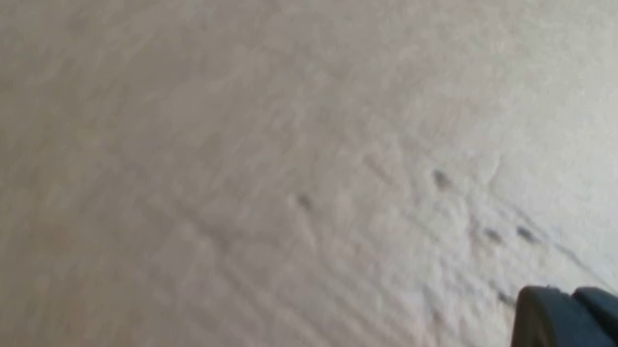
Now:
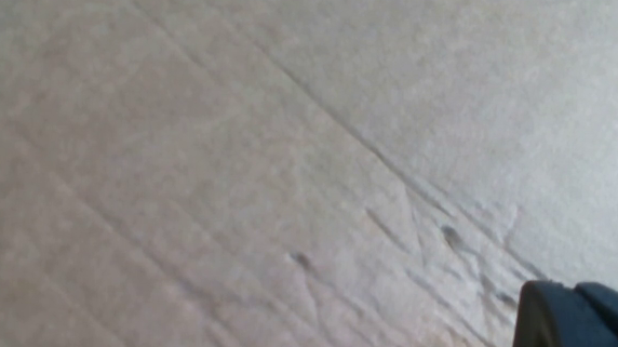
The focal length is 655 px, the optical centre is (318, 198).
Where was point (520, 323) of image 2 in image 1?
on the gripper
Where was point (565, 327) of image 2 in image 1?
on the gripper
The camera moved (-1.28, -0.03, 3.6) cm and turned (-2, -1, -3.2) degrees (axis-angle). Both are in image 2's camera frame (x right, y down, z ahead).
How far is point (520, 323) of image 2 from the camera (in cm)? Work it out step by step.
In image 1: it moves with the camera, so can't triangulate
Depth ≈ 10.8 cm
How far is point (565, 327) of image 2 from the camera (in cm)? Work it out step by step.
In image 1: it moves with the camera, so can't triangulate
Depth ≈ 9.6 cm
